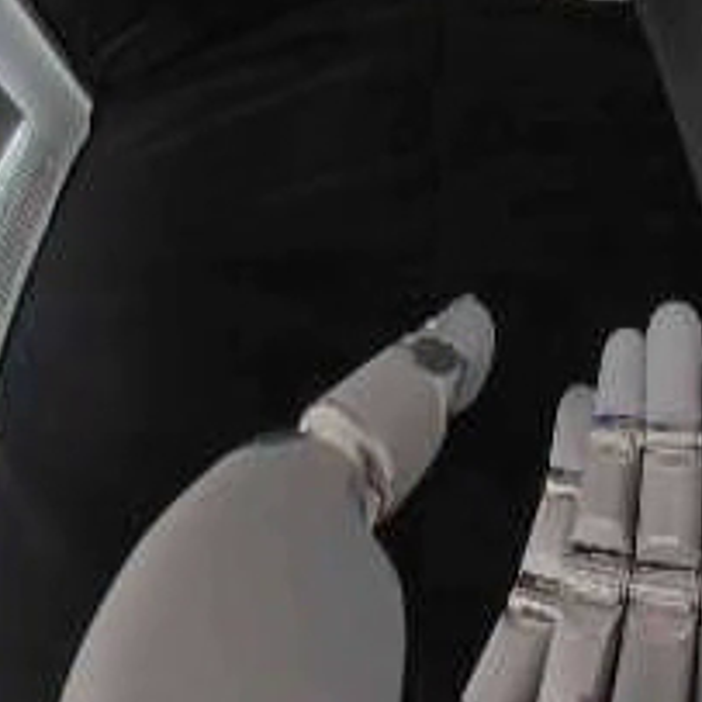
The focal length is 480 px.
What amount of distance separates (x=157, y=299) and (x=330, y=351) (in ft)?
1.647

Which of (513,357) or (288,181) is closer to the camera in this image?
(513,357)

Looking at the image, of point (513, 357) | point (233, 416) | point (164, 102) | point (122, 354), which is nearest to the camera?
point (513, 357)

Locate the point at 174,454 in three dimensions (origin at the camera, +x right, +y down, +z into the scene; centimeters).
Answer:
(-32.0, 13.8, 81.5)

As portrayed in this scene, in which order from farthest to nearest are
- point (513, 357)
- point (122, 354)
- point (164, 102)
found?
point (164, 102) > point (122, 354) > point (513, 357)

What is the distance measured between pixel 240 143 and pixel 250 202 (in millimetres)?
209

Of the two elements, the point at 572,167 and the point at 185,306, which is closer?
the point at 572,167

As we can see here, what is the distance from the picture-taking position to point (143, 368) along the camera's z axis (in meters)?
0.953

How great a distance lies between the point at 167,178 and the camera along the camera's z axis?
4.088 feet

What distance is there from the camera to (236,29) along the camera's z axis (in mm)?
1430

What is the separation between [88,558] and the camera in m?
0.816

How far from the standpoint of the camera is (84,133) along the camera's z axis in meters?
1.660

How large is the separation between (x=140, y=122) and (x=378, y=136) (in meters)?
1.024

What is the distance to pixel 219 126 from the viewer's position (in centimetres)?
122.9

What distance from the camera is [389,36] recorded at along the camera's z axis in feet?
3.461

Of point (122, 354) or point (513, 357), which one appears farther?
point (122, 354)

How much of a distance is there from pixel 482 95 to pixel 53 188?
4.892 ft

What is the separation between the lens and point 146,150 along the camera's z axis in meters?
1.390

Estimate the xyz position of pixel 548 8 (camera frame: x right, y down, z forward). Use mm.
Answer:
(381, -597, 859)

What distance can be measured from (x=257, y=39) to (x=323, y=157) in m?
0.643

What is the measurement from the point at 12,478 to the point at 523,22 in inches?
57.97

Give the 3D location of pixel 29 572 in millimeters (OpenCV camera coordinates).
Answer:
(-743, 353, 887)

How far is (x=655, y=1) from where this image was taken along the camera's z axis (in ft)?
1.402
